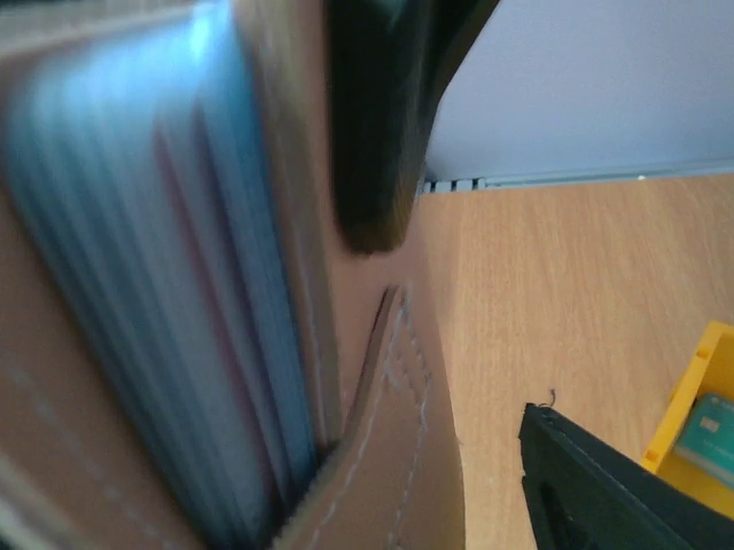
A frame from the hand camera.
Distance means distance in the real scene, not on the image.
Compute the norm of the vector from the point at (697, 353) to the point at (692, 236). Answer in a sentence. -> The estimated distance from the point at (692, 236) to the point at (697, 353) is 20.9cm.
Camera-to-point at (692, 236) range? Answer in a sentence. -> The depth at the point at (692, 236) is 47.3cm.
In this image, is the point at (572, 81) over 100cm away from the camera? -> No
So how far is the point at (572, 81) from the point at (532, 376)? Answer in a sentence. -> Going straight from the point at (572, 81) to the point at (532, 376) covers 36.8cm.
Can you estimate how far the point at (609, 191) is from the point at (501, 334)? Answer in a sentence. -> The point at (501, 334) and the point at (609, 191) sit about 24.0cm from each other.
Between the point at (599, 256) and the point at (532, 376), which is at greater depth? Answer in a sentence. -> Of the point at (599, 256) and the point at (532, 376), the more distant from the viewpoint is the point at (599, 256).
